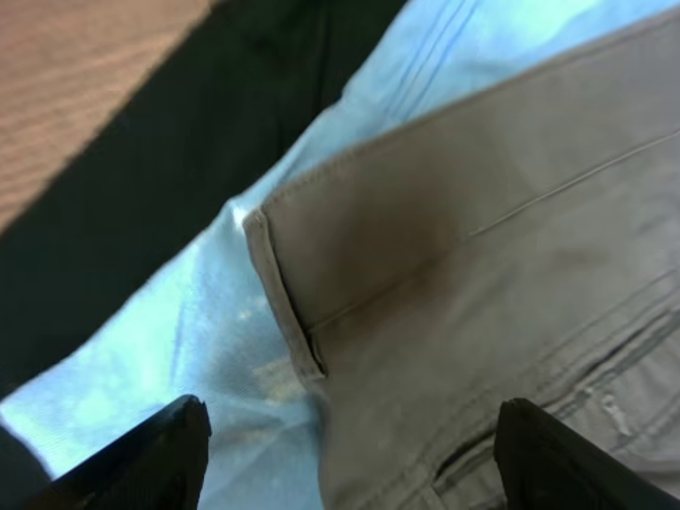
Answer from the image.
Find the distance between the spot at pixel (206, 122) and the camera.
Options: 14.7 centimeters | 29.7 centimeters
14.7 centimeters

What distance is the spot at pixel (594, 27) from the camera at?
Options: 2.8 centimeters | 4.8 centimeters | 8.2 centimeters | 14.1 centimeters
14.1 centimeters

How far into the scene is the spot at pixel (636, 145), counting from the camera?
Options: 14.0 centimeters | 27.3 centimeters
14.0 centimeters

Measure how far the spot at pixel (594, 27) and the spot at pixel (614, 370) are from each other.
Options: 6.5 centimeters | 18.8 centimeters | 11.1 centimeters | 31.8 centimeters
11.1 centimeters

